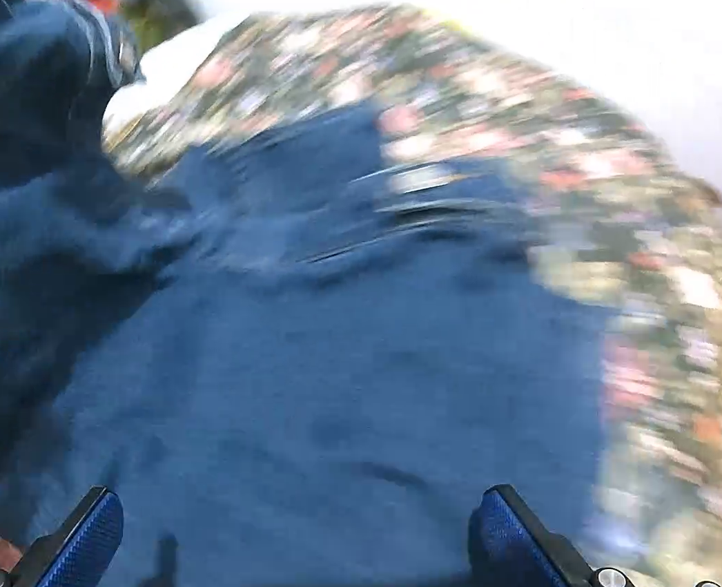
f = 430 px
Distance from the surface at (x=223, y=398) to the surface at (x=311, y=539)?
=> 3.2 inches.
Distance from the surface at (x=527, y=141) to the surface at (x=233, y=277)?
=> 11.5 inches.
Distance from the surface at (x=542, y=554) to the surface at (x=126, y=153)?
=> 18.0 inches.
